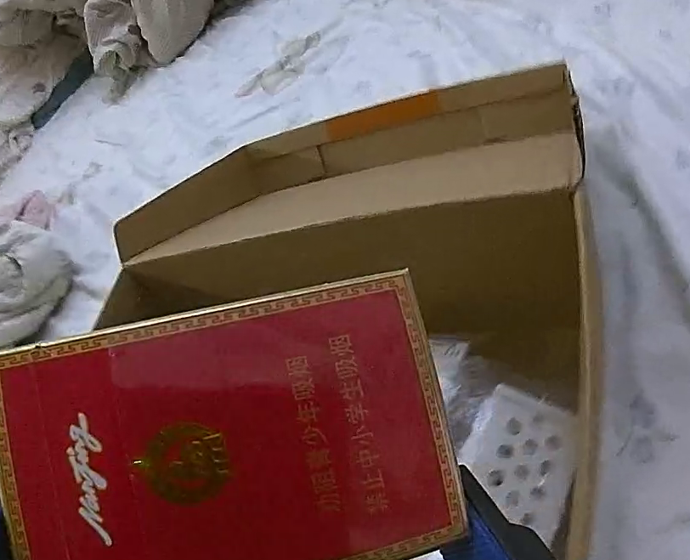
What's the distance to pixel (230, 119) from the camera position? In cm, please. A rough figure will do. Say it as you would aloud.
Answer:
fifty-nine centimetres
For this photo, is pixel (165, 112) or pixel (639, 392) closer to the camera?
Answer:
pixel (639, 392)
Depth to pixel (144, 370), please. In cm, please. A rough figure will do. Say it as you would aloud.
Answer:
nine centimetres
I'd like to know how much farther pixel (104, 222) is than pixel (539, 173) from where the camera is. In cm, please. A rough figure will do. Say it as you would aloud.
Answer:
thirty-eight centimetres
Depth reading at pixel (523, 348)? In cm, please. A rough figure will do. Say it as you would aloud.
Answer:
twenty-seven centimetres
